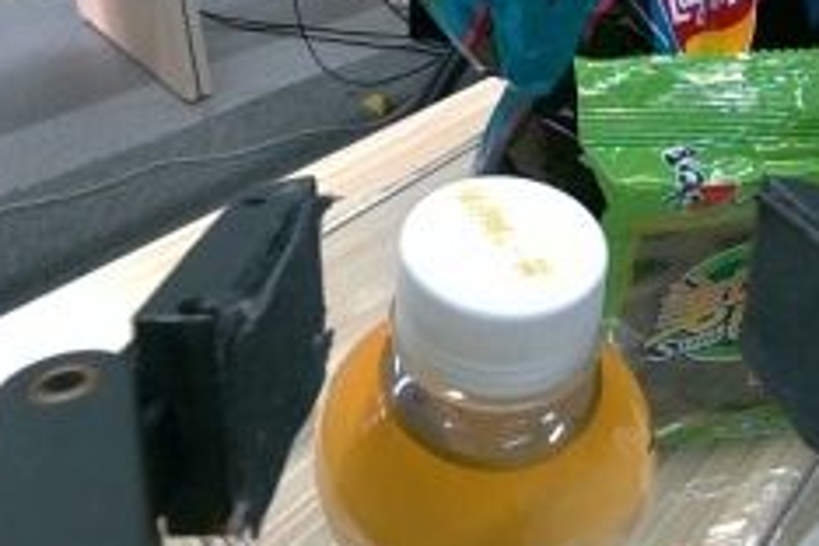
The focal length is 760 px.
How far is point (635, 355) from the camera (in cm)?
22.9
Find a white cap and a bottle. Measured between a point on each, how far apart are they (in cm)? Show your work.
White cap: pixel (498, 295), depth ≈ 9.9 cm
Bottle: pixel (484, 435), depth ≈ 11.0 cm
Gap across the image ≈ 2.2 cm
Depth gap = 11.0 - 9.9 = 1.1 cm
Distance = √(gap across the image² + depth gap²) = √(2.2² + 1.1²) = 2.5 cm
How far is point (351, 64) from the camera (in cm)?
180.0
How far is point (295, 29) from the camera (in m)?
1.933
